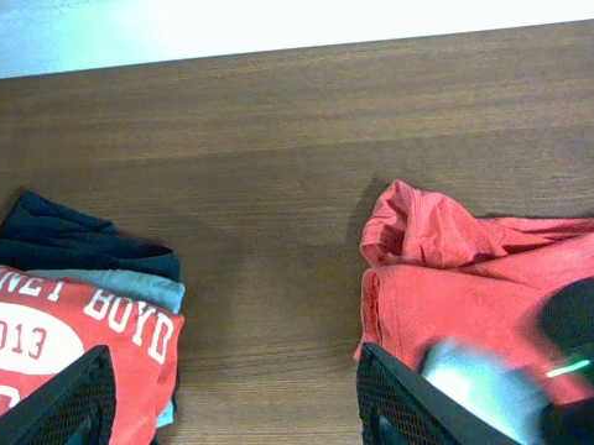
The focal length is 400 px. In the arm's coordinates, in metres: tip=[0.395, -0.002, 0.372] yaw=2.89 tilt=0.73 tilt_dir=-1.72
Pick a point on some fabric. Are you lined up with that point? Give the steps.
Fabric: pixel (464, 276)
Spot straight below the gripper: (267, 342)
Error right in the image: about 0.221 m
Error up in the image: about 0.071 m
Image right, in the arm's axes = (cos(yaw), sin(yaw)) = (cos(2.89), sin(2.89)) = (-0.969, 0.249)
Image up, in the arm's axes = (-sin(yaw), cos(yaw)) = (-0.249, -0.969)
Move = error right * image right + error up * image up = 0.221 * (-0.969, 0.249) + 0.071 * (-0.249, -0.969) = (-0.232, -0.014) m
Target = tip + move = (0.395, -0.002) + (-0.232, -0.014) = (0.163, -0.016) m
Distance to move = sqrt((-0.232)^2 + (-0.014)^2) = 0.232 m
Lined up (within 0.02 m)? 0.232 >= 0.02, so no
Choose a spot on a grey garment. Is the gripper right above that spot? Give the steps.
Grey garment: pixel (147, 288)
Spot straight below the gripper: (267, 342)
Error right in the image: about -0.121 m
Error up in the image: about 0.053 m
Image right, in the arm's axes = (cos(yaw), sin(yaw)) = (cos(2.89), sin(2.89)) = (-0.969, 0.249)
Image up, in the arm's axes = (-sin(yaw), cos(yaw)) = (-0.249, -0.969)
Move = error right * image right + error up * image up = -0.121 * (-0.969, 0.249) + 0.053 * (-0.249, -0.969) = (0.104, -0.081) m
Target = tip + move = (0.395, -0.002) + (0.104, -0.081) = (0.499, -0.083) m
Distance to move = sqrt(0.104^2 + (-0.081)^2) = 0.132 m
Lined up (within 0.02 m)? 0.132 >= 0.02, so no
